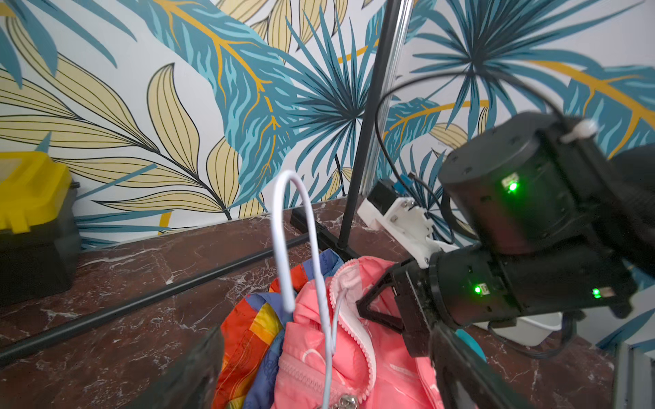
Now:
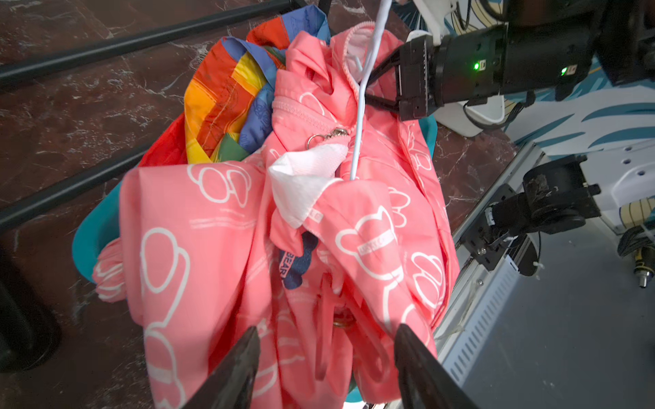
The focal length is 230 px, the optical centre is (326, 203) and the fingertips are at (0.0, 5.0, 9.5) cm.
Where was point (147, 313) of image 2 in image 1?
out of view
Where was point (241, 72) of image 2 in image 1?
[260, 320]
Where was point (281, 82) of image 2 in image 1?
[287, 337]
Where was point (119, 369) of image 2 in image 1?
out of view
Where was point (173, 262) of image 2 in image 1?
out of view
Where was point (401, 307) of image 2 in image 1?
out of view
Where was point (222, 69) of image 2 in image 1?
[242, 323]
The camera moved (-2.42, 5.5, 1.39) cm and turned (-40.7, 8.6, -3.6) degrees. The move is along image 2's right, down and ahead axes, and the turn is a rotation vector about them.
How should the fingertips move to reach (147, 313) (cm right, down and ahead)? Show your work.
Same point in image 1: out of view, so can't triangulate
Depth by eye ≈ 10.3 cm
Right of the camera ≈ -8.1 cm
Down from the camera ≈ 4.6 cm
From the fingertips = (right, down, depth) - fingertips = (-8.1, 4.6, 10.3) - (0.0, 5.0, 9.5) = (-8.1, -0.4, 0.8) cm
Would the fingertips close on that exact spot? no
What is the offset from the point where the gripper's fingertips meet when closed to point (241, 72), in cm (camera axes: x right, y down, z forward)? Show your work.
Same point in image 1: (260, 320)
Lens distortion: small, but non-square pixels can throw off triangulation
Depth by eye ≈ 23.7 cm
Right of the camera ≈ -8.9 cm
Down from the camera ≈ -12.7 cm
From the fingertips = (right, down, depth) - fingertips = (-8.9, -12.7, 23.7) - (0.0, 5.0, 9.5) = (-8.9, -17.7, 14.2) cm
Would the fingertips close on that exact spot? no
